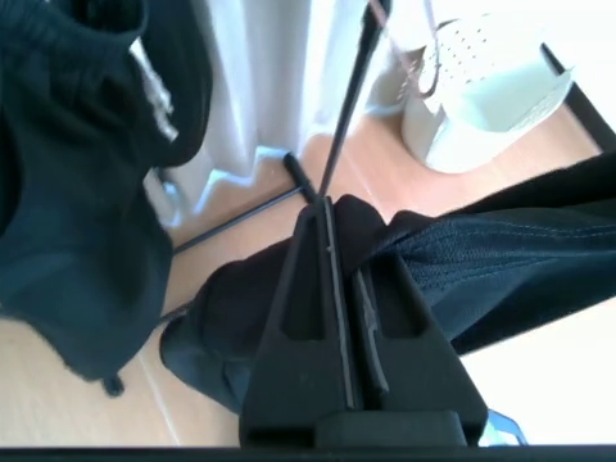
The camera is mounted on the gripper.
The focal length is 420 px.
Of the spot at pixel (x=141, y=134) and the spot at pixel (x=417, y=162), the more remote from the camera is the spot at pixel (x=417, y=162).
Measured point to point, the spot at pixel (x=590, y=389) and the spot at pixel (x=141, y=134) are 1.44m apart.
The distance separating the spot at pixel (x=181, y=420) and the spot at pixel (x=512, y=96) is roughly 1.39m.
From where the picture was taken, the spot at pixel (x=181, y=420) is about 1.15m away.
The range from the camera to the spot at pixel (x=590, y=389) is 1.26m.
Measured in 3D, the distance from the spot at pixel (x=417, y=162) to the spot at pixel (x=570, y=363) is 0.78m.
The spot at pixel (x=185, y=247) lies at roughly 1.27m from the camera.
